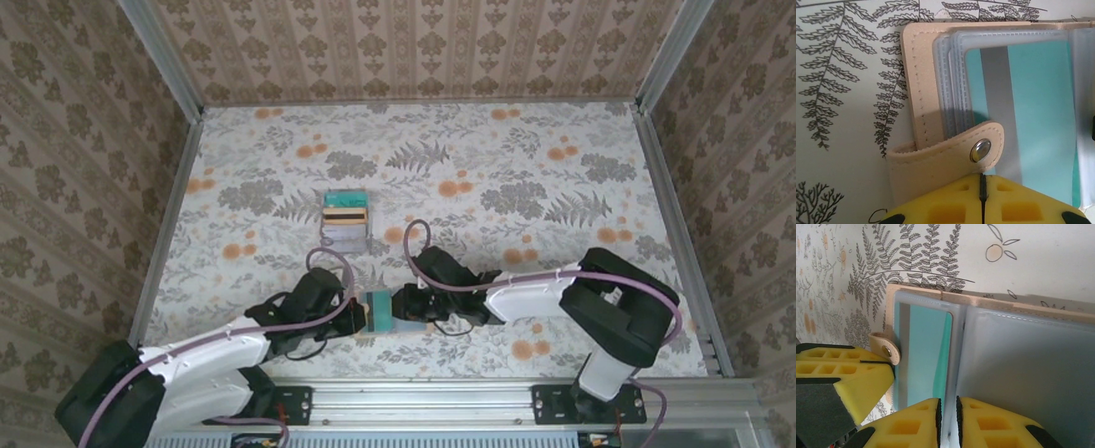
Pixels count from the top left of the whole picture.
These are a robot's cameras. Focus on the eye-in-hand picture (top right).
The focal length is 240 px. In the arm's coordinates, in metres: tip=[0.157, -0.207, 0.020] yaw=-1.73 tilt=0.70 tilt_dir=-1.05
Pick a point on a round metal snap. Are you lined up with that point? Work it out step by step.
Round metal snap: pixel (979, 149)
Spot straight below the gripper: (969, 178)
Gap right in the picture ≈ -0.004 m
Gap up in the picture ≈ 0.016 m
Picture right, in the arm's axes = (cos(yaw), sin(yaw)) = (cos(-1.73), sin(-1.73)) = (-0.159, -0.987)
Picture up, in the arm's axes = (-sin(yaw), cos(yaw)) = (0.987, -0.159)
Move = gap right × picture right + gap up × picture up = -0.004 × (-0.159, -0.987) + 0.016 × (0.987, -0.159) = (0.016, 0.001) m
New position = tip + move = (0.157, -0.207) + (0.016, 0.001) = (0.173, -0.206) m
Distance to move = √(0.016² + 0.001²) = 0.016 m
Lined up (within 0.02 m)? 0.016 < 0.02, so yes
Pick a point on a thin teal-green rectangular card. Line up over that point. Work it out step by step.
Thin teal-green rectangular card: pixel (1038, 116)
Spot straight below the gripper: (969, 178)
Gap right in the picture ≈ 0.029 m
Gap up in the picture ≈ 0.025 m
Picture right, in the arm's axes = (cos(yaw), sin(yaw)) = (cos(-1.73), sin(-1.73)) = (-0.159, -0.987)
Picture up, in the arm's axes = (-sin(yaw), cos(yaw)) = (0.987, -0.159)
Move = gap right × picture right + gap up × picture up = 0.029 × (-0.159, -0.987) + 0.025 × (0.987, -0.159) = (0.020, -0.033) m
New position = tip + move = (0.157, -0.207) + (0.020, -0.033) = (0.177, -0.240) m
Distance to move = √(0.020² + (-0.033)²) = 0.039 m
Lined up already (within 0.02 m)? 0.039 ≥ 0.02, so no
